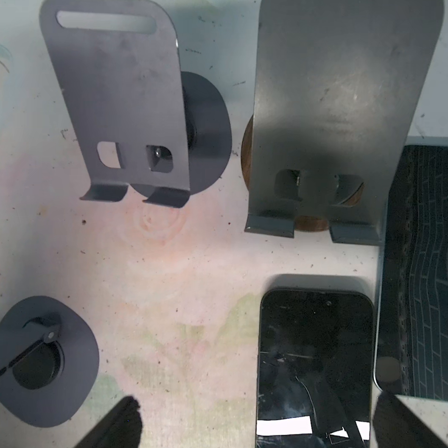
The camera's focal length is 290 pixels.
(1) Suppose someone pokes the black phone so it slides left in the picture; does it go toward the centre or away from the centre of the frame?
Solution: toward the centre
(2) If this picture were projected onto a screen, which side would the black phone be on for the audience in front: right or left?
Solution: right
